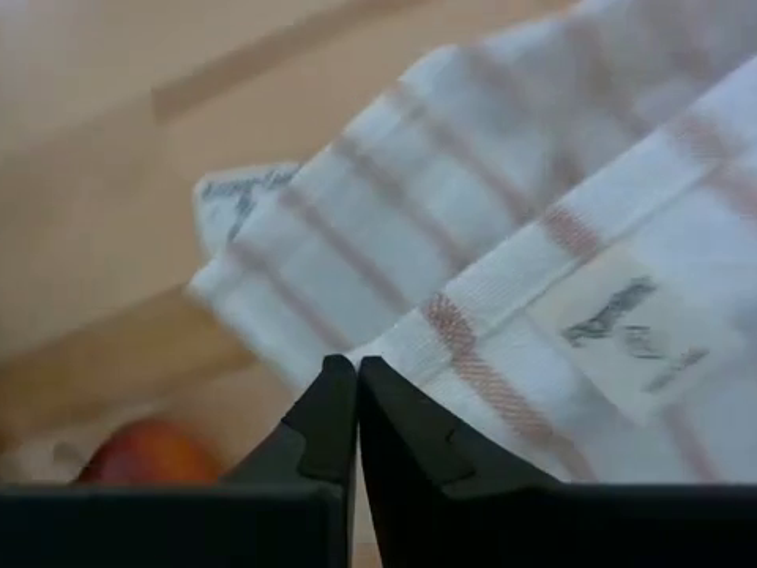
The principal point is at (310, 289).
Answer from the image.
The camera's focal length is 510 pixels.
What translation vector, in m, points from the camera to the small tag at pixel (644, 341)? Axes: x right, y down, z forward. (0.139, 0.022, 0.211)
